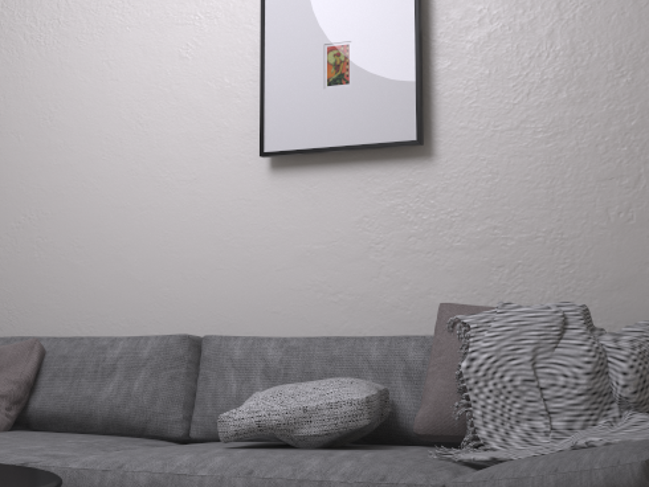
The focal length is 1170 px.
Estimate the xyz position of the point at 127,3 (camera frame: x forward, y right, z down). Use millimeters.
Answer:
(4308, -734, -896)

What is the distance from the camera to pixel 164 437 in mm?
3682

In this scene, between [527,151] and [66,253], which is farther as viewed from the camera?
[66,253]

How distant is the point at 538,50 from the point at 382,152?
0.60m

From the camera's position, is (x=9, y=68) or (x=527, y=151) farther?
(x=9, y=68)

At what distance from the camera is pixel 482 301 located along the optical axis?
365 cm

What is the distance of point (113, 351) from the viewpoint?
3.79 m

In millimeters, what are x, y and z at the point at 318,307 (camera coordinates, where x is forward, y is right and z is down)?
(3879, -20, 210)

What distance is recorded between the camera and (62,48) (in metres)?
4.42

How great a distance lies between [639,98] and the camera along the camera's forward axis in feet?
11.5

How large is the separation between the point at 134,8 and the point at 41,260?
1003 mm

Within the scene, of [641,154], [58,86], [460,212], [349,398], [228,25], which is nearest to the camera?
[349,398]

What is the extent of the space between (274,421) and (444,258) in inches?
38.3

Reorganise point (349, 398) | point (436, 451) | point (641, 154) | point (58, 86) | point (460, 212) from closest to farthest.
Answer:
1. point (436, 451)
2. point (349, 398)
3. point (641, 154)
4. point (460, 212)
5. point (58, 86)

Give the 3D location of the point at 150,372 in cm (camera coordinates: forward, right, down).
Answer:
(369, -55, 40)

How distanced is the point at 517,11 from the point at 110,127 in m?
1.56

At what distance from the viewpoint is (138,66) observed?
4264mm

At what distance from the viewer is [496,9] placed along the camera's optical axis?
12.1ft

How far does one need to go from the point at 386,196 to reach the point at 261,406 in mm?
1037

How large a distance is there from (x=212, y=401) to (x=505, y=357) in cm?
98

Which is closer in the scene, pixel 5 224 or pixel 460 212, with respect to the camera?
pixel 460 212

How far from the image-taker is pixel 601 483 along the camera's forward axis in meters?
2.31

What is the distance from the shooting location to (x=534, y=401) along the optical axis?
2995mm
